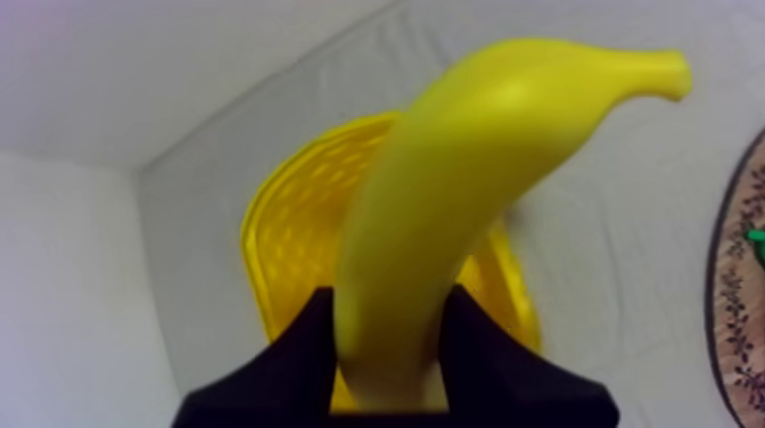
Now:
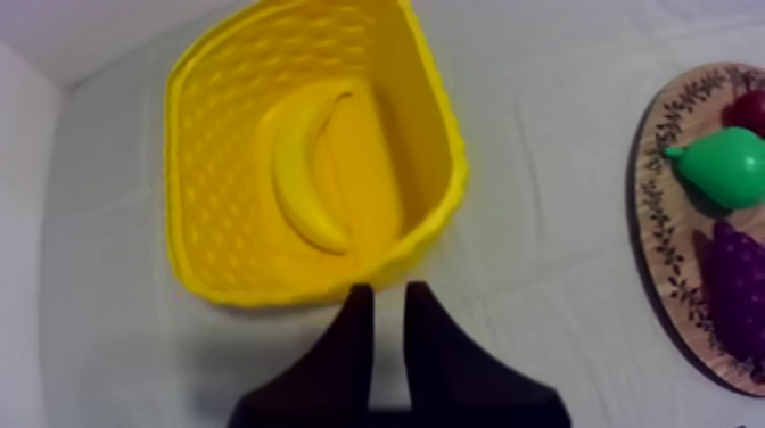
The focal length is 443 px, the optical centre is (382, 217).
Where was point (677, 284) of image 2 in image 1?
[743, 371]
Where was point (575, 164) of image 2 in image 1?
[658, 250]
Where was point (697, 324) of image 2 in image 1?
[755, 407]
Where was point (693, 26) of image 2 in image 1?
out of view
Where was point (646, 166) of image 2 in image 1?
[727, 253]
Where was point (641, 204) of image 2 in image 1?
[719, 296]
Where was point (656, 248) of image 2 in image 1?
[727, 339]
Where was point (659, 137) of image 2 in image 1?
[745, 214]
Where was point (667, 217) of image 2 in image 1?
[743, 306]
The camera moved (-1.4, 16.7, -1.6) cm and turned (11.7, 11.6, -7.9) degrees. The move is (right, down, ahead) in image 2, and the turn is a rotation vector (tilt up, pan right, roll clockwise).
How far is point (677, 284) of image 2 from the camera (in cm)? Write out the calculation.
In image 1: (743, 371)
Lens distortion: too large to triangulate
Depth ≈ 29.0 cm
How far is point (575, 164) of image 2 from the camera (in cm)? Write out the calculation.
In image 1: (658, 250)
Lens distortion: too large to triangulate
Depth ≈ 35.2 cm
